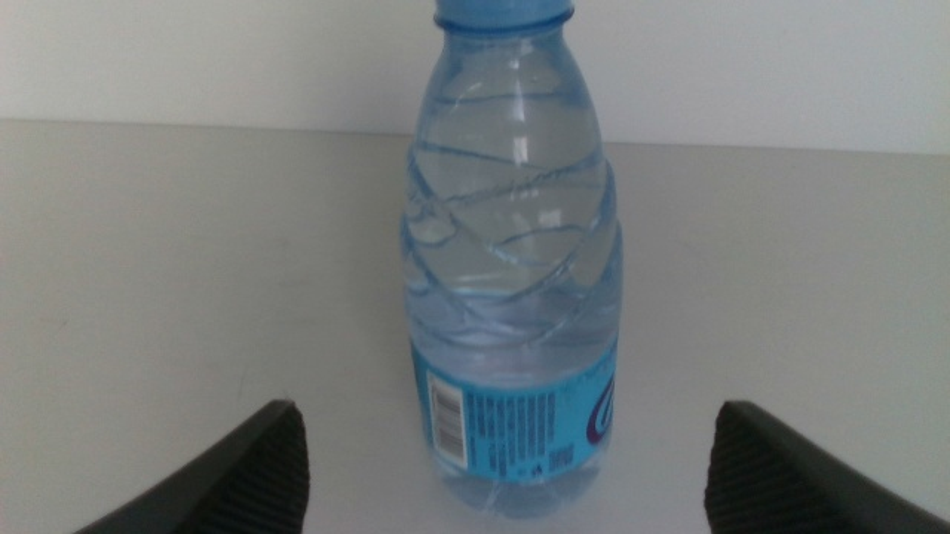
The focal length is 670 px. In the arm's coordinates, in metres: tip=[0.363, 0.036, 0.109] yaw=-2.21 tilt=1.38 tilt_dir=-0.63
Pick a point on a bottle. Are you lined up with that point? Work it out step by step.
Bottle: at (506, 364)
Going straight down, the gripper lands: below the image
Offset right in the image ≈ 0.000 m
Offset up in the image ≈ 0.062 m
Image right, in the arm's axes = (cos(yaw), sin(yaw)) = (cos(-2.21), sin(-2.21)) = (-0.597, -0.803)
Image up, in the arm's axes = (-sin(yaw), cos(yaw)) = (0.803, -0.597)
Move = offset right × image right + offset up × image up = 0.000 × (-0.597, -0.803) + 0.062 × (0.803, -0.597) = (0.050, -0.037) m
New position = tip + move = (0.363, 0.036) + (0.050, -0.037) = (0.413, -0.001) m
Length of the move = √(0.050² + (-0.037)²) = 0.062 m
Lined up (within 0.02 m)? 0.062 ≥ 0.02, so no
